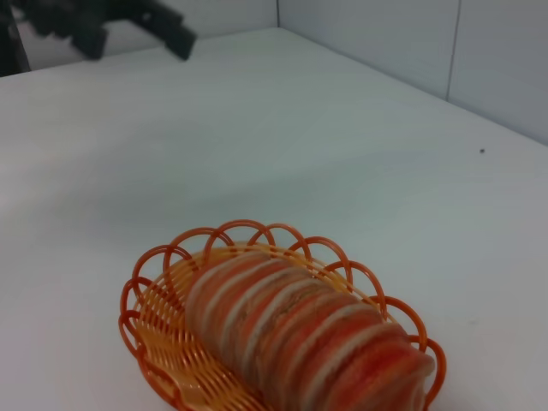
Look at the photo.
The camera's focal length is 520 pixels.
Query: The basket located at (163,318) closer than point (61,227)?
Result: Yes
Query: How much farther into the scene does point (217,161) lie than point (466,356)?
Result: It's 0.215 meters deeper.
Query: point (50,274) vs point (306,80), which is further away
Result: Point (306,80) is further.
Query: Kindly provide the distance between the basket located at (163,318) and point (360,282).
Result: I get 0.129 meters.
